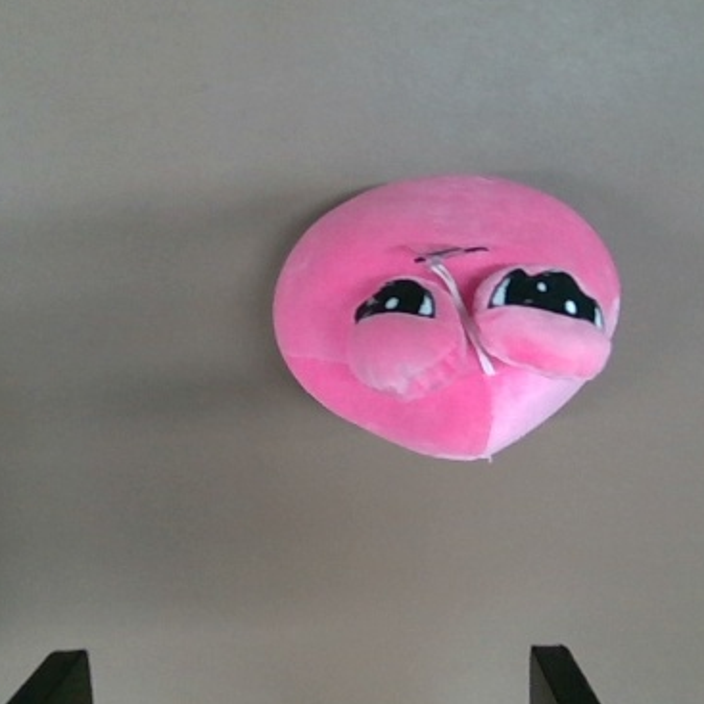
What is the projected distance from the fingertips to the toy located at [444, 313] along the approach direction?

Around 143 mm to go.

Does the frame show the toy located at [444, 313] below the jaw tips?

No.

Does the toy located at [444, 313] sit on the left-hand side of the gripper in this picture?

no

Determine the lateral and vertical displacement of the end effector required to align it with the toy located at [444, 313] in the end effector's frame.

The gripper should go 45 mm right and 74 mm up.

